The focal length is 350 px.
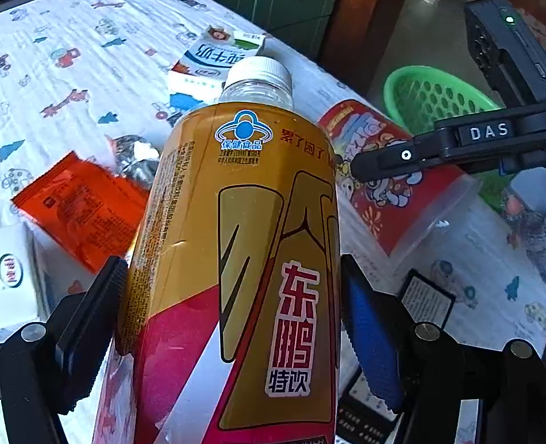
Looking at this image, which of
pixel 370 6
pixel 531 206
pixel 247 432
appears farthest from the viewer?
pixel 370 6

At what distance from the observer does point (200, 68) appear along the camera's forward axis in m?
0.285

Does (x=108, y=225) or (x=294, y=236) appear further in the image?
(x=108, y=225)

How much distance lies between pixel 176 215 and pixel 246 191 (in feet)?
0.065

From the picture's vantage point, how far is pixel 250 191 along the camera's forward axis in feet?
0.304

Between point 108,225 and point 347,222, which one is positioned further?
point 347,222

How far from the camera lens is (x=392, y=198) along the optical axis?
216 millimetres

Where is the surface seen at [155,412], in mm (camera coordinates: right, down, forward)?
(-25, 45, 70)

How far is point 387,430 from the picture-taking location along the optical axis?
17.7 cm

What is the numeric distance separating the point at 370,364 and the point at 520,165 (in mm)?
185

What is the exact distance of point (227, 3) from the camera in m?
0.741

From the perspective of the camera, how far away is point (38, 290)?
0.157 m

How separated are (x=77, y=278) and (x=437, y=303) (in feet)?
0.793

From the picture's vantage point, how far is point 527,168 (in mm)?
189

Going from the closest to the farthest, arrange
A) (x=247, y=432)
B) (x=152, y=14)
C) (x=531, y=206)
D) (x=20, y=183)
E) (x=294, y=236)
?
(x=247, y=432) < (x=294, y=236) < (x=531, y=206) < (x=20, y=183) < (x=152, y=14)

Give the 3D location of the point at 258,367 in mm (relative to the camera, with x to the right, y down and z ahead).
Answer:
(-2, 34, 77)

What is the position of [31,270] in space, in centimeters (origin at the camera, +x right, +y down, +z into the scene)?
(-12.9, 3.1, 16.0)

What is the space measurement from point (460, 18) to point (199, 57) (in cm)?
400.9

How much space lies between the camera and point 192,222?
0.293 ft

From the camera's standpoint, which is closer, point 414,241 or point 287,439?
point 287,439

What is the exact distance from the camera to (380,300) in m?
0.096

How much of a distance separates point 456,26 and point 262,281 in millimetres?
3817
